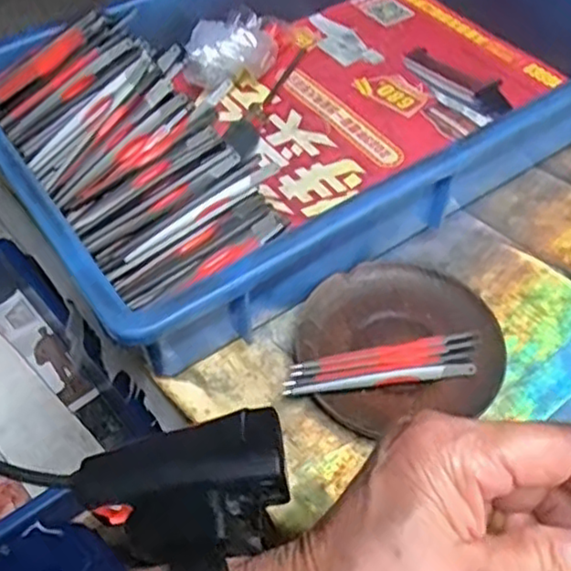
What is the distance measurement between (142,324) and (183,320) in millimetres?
20

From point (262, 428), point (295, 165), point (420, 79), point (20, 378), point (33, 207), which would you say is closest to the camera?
point (262, 428)

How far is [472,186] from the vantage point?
453 millimetres

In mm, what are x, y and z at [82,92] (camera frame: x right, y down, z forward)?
(-126, -120, 414)

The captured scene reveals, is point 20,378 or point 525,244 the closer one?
point 525,244

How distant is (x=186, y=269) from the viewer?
374 mm

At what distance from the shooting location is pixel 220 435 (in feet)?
0.75

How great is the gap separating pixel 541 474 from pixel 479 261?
251 millimetres

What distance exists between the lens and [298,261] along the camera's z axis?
14.41 inches

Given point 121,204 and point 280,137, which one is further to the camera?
point 280,137

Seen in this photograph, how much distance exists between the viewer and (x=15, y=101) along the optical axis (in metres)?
0.43

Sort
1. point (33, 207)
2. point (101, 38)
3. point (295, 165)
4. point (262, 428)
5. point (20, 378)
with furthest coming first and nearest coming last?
point (20, 378) → point (295, 165) → point (101, 38) → point (33, 207) → point (262, 428)

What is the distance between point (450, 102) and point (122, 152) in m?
0.27

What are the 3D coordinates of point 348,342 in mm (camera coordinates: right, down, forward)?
(37, 33, 395)

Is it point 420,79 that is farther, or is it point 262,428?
point 420,79

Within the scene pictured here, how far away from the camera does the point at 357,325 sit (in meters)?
0.40

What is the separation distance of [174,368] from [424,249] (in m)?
0.18

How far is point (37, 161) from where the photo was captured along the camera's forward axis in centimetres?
40.9

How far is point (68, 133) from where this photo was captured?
408mm

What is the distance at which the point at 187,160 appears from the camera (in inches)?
15.23

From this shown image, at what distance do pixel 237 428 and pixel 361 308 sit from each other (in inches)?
7.46

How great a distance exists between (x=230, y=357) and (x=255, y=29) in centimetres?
26.6

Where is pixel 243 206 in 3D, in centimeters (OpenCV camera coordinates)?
(-2.4, -4.5, 38.1)
